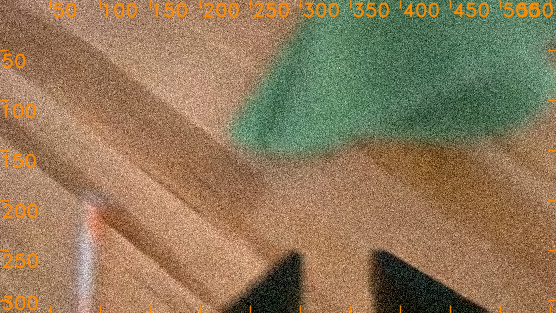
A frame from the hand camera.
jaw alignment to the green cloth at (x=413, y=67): right: 4 centimetres and up: 5 centimetres
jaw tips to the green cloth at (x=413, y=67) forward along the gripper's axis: 9 centimetres
